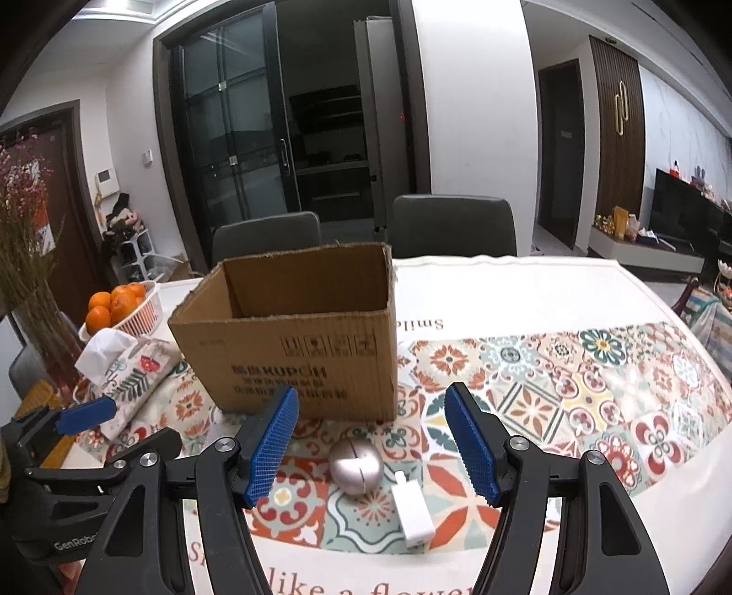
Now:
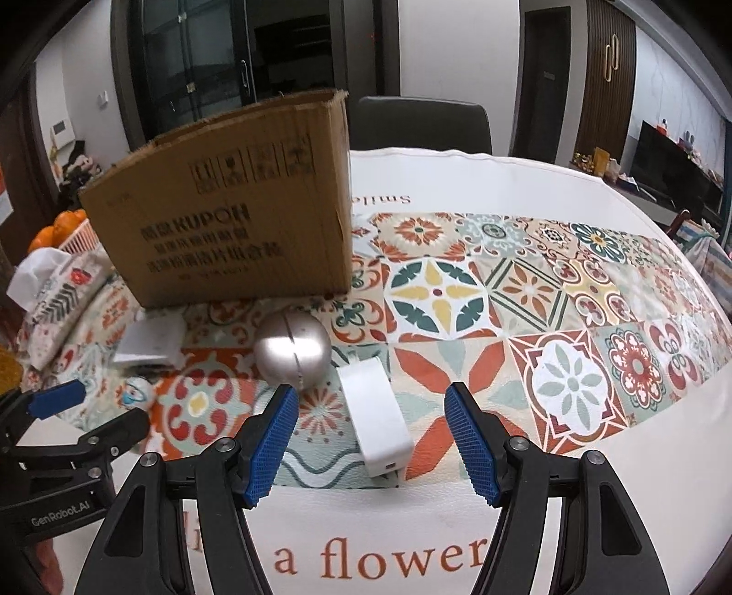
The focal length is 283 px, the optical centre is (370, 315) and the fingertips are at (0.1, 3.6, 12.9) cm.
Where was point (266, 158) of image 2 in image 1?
[342, 344]
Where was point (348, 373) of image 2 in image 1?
[394, 481]
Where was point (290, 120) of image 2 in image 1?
[360, 323]
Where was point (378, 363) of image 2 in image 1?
[415, 475]
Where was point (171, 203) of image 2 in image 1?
[262, 357]
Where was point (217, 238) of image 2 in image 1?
[299, 383]
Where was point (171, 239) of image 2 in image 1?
[259, 377]
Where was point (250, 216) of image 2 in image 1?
[326, 375]
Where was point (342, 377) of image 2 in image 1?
[391, 485]
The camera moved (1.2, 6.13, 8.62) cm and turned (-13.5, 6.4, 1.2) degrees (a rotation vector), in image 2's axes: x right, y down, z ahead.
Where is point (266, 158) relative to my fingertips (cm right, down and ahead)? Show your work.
Same point in image 1: (342, 344)
Lens distortion: too large to triangulate
Depth: about 13.7 cm
Right of the camera: about -6.0 cm
Down from the camera: about -9.1 cm
From the fingertips = (right, down, depth) - fingertips = (-6.0, -9.1, 13.7) - (0.1, 3.6, 12.9) = (-6.1, -12.7, 0.8) cm
Would closing now pinch that exact spot? no
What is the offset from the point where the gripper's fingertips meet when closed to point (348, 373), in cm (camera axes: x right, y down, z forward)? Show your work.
Same point in image 1: (394, 481)
Lens distortion: too large to triangulate
Depth: about 13.4 cm
Right of the camera = (x - centre x) * depth / focal length = (348 - 370) * 13.4 / 283 = -1.0 cm
Down from the camera = (y - centre y) * depth / focal length = (373 - 315) * 13.4 / 283 = 2.7 cm
From the fingertips = (right, down, depth) - fingertips = (-1.0, 2.7, 13.4) - (0.1, 3.6, 12.9) = (-1.1, -0.9, 0.5) cm
Would closing now pinch that exact spot? maybe
